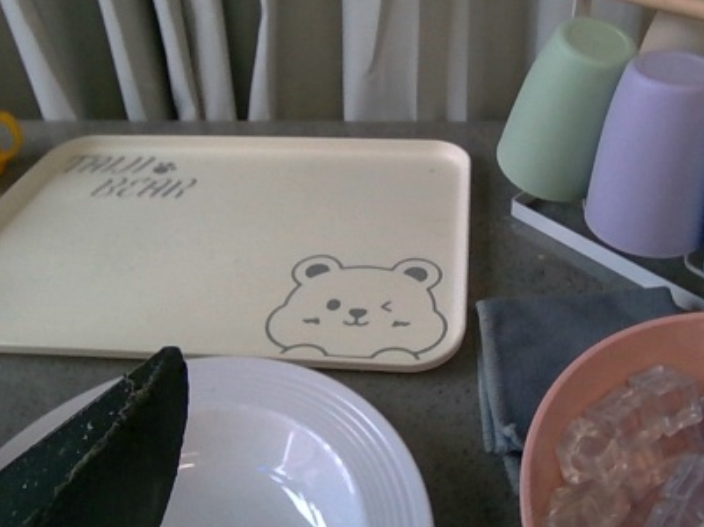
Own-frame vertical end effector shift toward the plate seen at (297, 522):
Down
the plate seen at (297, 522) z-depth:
12.8 in
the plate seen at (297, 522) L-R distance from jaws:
Left by 2.6 in
